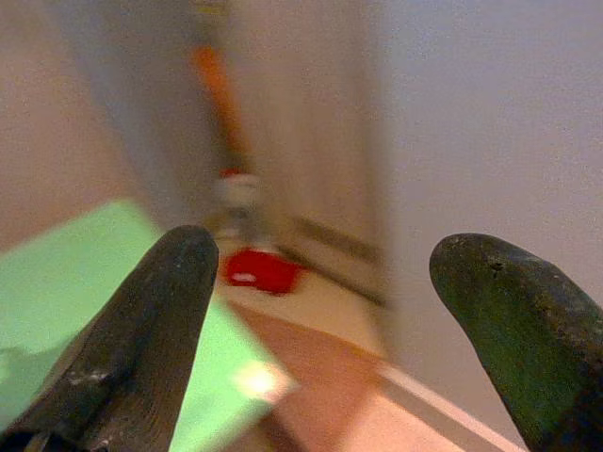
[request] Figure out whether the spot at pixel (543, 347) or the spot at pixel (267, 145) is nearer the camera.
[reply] spot at pixel (543, 347)
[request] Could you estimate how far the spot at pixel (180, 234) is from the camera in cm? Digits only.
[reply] 9.2
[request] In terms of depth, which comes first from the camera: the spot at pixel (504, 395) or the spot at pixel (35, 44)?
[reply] spot at pixel (504, 395)
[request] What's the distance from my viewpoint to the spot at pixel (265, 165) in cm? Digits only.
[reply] 84.4
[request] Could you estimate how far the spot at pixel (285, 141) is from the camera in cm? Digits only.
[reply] 77.8
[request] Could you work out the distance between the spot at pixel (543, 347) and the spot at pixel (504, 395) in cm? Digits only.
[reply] 1.9
